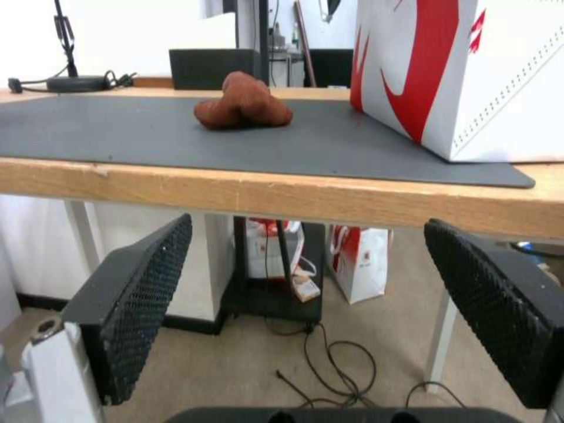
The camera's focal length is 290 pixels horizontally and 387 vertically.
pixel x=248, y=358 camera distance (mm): 1103
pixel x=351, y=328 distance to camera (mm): 1205
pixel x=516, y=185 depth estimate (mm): 238
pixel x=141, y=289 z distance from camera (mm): 77
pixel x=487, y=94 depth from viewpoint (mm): 262
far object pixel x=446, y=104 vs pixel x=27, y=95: pixel x=27, y=95
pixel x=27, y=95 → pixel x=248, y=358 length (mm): 903
